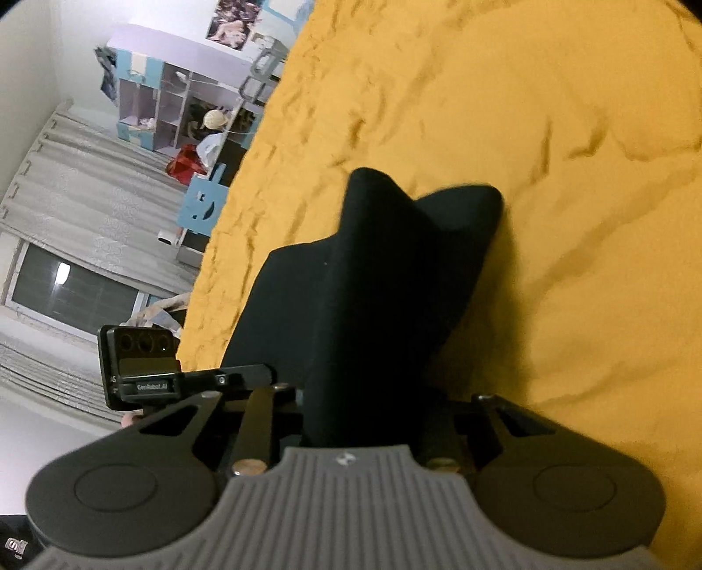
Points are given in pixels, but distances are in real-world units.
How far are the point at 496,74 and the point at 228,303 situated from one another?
0.611 m

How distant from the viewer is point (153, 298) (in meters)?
2.573

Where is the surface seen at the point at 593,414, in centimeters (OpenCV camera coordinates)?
(8.1, 4.0, 8.1)

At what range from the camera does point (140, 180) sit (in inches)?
98.35

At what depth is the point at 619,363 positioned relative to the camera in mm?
79

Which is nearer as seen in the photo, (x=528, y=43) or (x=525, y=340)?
(x=525, y=340)

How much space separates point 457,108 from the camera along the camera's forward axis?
0.198m

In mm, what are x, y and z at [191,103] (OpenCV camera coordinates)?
(-1311, -1595, 2195)

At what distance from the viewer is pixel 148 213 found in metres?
2.552

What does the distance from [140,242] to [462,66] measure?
303.3 centimetres

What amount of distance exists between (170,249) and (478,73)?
9.930ft

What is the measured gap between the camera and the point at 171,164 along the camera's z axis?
99.90 inches

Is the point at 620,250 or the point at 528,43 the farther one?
the point at 528,43

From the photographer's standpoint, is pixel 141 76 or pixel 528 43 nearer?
pixel 528 43

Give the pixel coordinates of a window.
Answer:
(66, 285)

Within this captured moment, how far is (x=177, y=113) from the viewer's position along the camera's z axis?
7.163ft

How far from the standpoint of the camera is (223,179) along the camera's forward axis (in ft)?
7.482

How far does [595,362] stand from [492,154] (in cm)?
12.4
